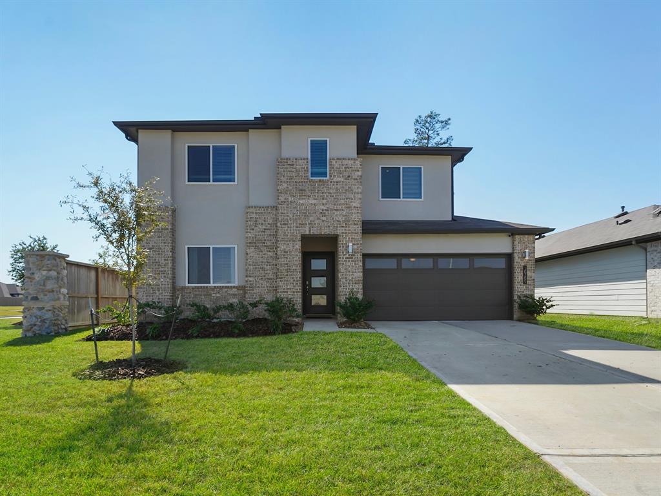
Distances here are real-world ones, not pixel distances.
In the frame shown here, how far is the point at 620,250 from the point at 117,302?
63.0ft

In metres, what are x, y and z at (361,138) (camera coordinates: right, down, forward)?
(1.05, -3.66, 13.97)

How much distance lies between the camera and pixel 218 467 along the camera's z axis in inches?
137

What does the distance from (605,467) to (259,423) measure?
3.20 meters

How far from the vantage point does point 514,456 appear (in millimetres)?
3676

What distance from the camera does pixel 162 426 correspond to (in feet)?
14.3

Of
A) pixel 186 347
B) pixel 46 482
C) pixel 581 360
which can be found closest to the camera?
pixel 46 482

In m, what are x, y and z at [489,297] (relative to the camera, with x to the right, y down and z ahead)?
(5.34, 1.66, 14.02)

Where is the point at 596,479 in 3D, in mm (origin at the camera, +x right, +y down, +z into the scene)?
(2121, 1843, 3328)

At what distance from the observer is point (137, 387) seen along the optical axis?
594cm

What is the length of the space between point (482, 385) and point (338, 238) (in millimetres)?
7609

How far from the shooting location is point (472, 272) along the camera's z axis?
14.0 m

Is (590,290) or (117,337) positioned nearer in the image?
(117,337)

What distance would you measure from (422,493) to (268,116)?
11636mm

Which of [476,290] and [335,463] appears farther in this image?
[476,290]

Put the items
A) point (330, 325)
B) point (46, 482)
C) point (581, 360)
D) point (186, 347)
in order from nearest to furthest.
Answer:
point (46, 482), point (581, 360), point (186, 347), point (330, 325)

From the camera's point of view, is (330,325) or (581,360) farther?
(330,325)

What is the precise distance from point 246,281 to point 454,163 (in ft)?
28.8

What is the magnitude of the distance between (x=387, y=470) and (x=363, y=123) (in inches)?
437

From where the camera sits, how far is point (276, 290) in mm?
12969

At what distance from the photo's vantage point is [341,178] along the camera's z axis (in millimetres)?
13062

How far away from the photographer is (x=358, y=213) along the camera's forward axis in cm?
1302

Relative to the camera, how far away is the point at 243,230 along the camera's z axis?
13461 mm
